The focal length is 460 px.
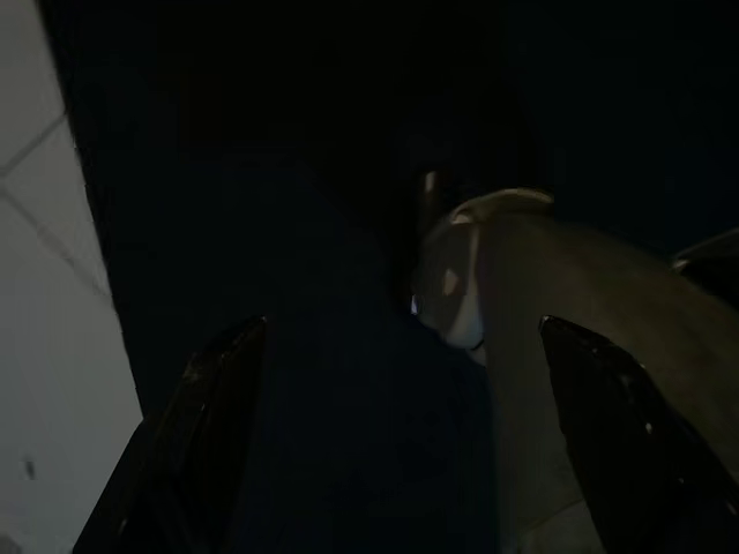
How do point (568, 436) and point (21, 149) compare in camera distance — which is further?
point (21, 149)

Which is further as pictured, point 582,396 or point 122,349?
point 122,349

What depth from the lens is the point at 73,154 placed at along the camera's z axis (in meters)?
0.568

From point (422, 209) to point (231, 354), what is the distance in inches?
20.41

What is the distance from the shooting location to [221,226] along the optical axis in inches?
23.38

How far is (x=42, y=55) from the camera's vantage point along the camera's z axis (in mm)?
551

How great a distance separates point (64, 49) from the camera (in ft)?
1.802

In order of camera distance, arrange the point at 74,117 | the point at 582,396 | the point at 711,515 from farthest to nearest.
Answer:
1. the point at 74,117
2. the point at 582,396
3. the point at 711,515

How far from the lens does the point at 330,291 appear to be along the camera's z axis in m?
0.600

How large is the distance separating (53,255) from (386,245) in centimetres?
42.2

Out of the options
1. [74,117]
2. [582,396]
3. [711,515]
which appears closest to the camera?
[711,515]

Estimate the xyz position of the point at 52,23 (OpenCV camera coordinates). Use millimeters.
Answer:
(-379, -305, 545)

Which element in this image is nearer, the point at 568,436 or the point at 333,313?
the point at 568,436

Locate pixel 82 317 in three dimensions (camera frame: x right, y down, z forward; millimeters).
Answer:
(-372, 51, 591)

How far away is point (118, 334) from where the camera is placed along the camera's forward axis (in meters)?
0.602

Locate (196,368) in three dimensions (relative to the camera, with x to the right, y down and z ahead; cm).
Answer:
(-3.1, 1.6, 8.2)

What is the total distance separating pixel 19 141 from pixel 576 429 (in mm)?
699

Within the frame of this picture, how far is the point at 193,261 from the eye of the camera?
1.966 ft

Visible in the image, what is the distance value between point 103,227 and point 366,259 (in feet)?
1.105

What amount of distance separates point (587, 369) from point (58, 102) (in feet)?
2.214

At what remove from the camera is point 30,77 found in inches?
21.84

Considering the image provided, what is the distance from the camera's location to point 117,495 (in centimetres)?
6.3

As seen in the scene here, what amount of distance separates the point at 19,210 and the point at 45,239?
47 millimetres
